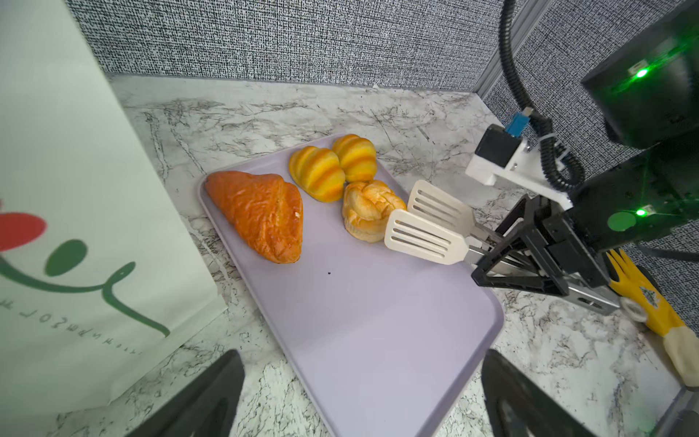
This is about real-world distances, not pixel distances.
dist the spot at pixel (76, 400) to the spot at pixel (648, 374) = 68.6 cm.
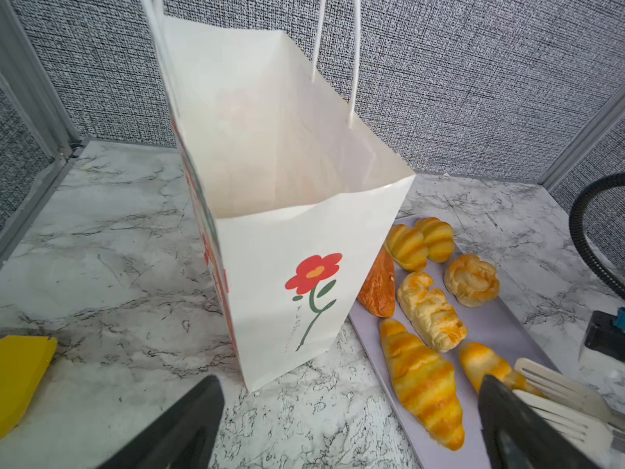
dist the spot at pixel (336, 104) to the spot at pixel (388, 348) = 28.0 cm.
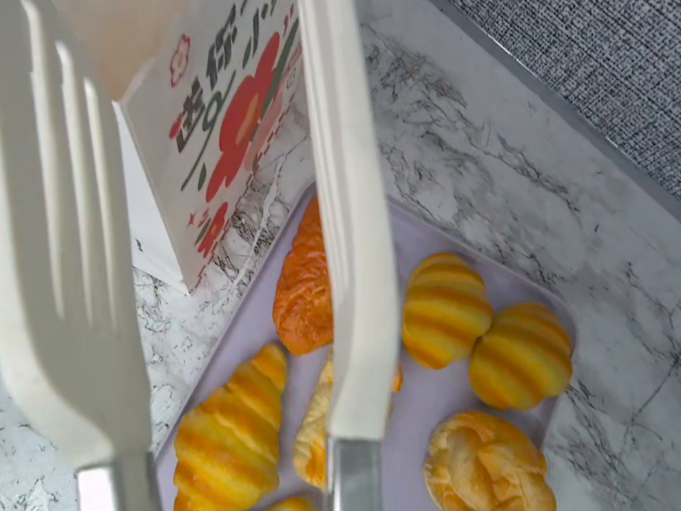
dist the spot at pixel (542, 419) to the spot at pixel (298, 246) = 24.6 cm.
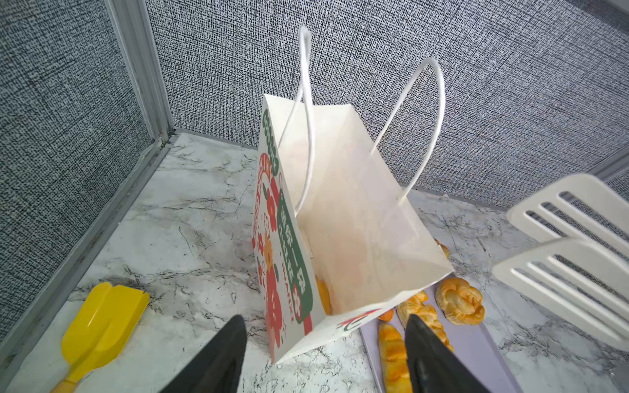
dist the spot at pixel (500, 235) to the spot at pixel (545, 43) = 45.5 cm.
